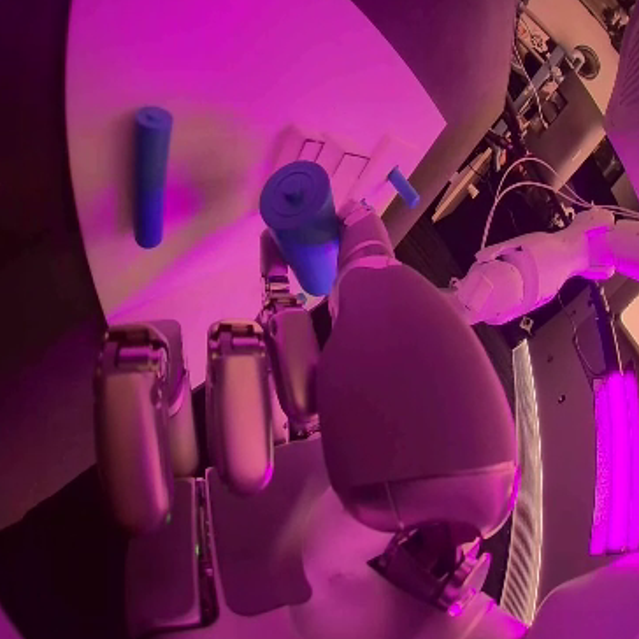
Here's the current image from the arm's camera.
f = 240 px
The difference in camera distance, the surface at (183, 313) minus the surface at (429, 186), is -0.287m.
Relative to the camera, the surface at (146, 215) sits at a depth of 0.078m.
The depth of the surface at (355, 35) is 0.090m.
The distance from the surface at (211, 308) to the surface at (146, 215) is 0.131m.
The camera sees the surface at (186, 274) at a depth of 0.146m.
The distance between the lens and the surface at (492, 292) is 0.294m.
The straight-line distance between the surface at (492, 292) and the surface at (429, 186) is 0.267m.
